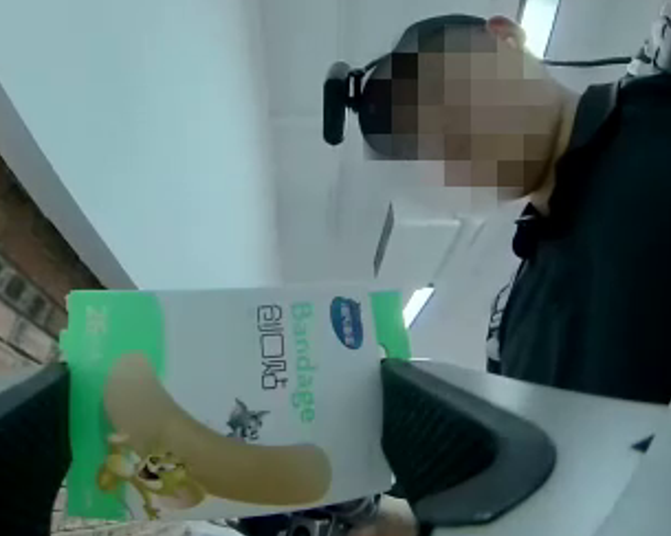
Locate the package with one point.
[223, 405]
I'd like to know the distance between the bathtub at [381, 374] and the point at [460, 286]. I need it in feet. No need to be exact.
no bathtub in this image
